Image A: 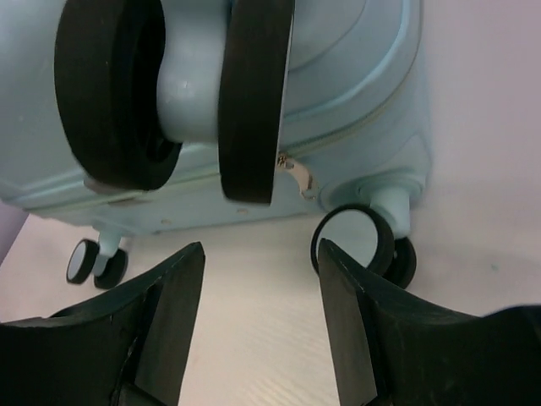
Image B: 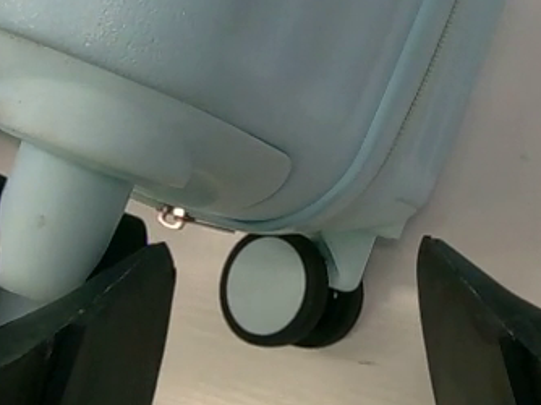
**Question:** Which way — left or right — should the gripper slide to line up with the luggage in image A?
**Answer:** Right.

